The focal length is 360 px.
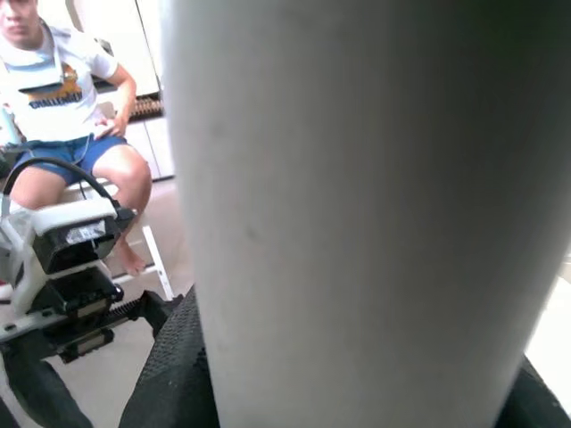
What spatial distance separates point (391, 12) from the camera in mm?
37

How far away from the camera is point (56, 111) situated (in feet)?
3.32

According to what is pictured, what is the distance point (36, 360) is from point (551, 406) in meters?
0.23

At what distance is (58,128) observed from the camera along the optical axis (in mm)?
1019

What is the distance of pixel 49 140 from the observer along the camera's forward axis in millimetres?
1019

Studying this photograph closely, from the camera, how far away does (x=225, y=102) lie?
4.4cm

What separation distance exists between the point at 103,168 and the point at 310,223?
109.7 centimetres

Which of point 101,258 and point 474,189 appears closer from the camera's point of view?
point 474,189

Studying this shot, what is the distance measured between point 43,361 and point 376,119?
0.756 ft

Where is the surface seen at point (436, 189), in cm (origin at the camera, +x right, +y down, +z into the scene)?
(1.8, -0.2, 4.3)

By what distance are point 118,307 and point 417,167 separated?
0.26 meters

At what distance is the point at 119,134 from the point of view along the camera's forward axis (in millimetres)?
1046

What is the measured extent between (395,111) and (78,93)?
1.19m

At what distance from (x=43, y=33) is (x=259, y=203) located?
47.99 inches

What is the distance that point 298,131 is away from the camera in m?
0.04

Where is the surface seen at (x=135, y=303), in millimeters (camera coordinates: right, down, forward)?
(-109, 68, 260)

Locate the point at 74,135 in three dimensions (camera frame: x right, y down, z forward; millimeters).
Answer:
(-605, -214, 1023)

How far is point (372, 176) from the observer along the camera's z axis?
1.67 inches

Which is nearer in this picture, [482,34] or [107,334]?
[482,34]

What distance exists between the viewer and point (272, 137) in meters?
0.04

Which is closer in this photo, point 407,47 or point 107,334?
point 407,47
